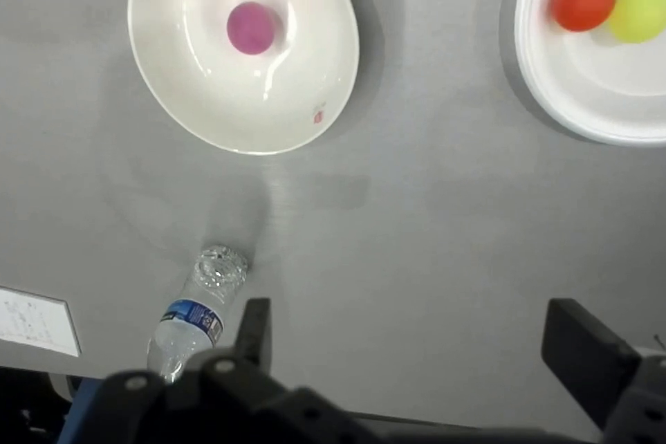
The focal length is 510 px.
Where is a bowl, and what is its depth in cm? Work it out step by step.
Location: (250, 114)
Endpoints: (143, 77), (355, 77)
Apparent span = 355 - 143 = 212 px
Physical span ≈ 17.3 cm
Depth = focal length * physical span / apparent span = 510 * 17.3 / 212 = 41.6 cm
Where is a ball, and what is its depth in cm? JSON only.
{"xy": [250, 28], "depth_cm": 39.9}
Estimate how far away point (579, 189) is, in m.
0.476
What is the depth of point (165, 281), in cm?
67.9
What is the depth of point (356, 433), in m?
0.088
